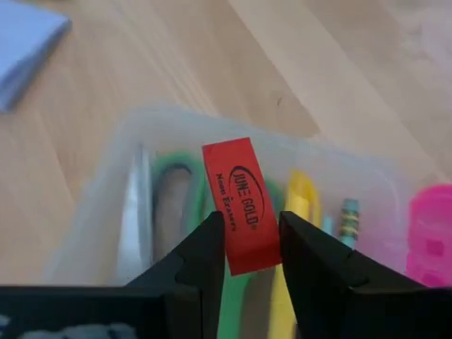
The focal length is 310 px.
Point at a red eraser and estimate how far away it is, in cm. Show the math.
Position in the image: (238, 192)
Endpoints: (227, 141), (259, 270)
Span in the image = √((259 - 227)² + (270 - 141)²) = 133 px
Real span ≈ 4.9 cm
Depth = focal length × real span / span in the image = 310 × 4.9 / 133 = 11.4 cm
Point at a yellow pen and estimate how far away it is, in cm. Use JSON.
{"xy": [300, 203], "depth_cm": 13.7}
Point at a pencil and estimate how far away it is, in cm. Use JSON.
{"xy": [350, 221], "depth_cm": 14.4}
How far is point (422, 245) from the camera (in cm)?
14.1
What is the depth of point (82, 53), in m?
0.196
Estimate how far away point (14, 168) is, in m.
0.170
